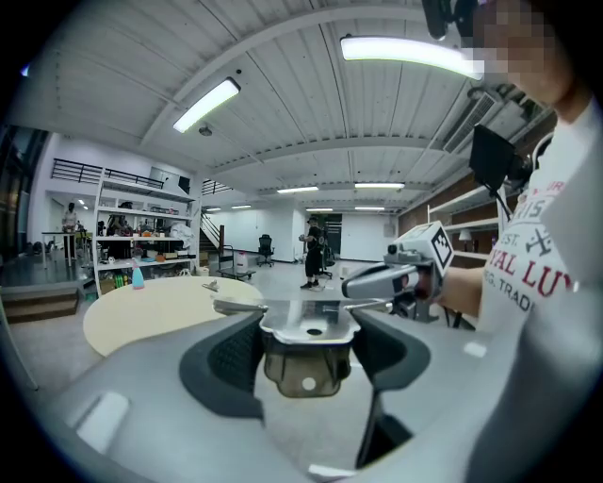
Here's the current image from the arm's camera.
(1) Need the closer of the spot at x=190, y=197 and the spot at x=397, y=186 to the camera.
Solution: The spot at x=190, y=197.
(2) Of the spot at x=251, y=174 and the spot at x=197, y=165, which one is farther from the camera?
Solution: The spot at x=251, y=174.
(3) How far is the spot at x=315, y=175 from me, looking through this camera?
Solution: Roughly 3.29 meters.
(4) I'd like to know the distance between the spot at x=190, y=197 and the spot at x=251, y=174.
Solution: Roughly 1.52 meters.
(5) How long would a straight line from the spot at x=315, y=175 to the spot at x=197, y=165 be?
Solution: Roughly 2.71 meters.
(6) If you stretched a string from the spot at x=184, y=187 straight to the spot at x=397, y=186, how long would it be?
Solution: Roughly 4.59 meters.
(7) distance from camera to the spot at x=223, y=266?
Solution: Roughly 3.13 meters.
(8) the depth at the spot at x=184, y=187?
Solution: Roughly 2.48 meters.
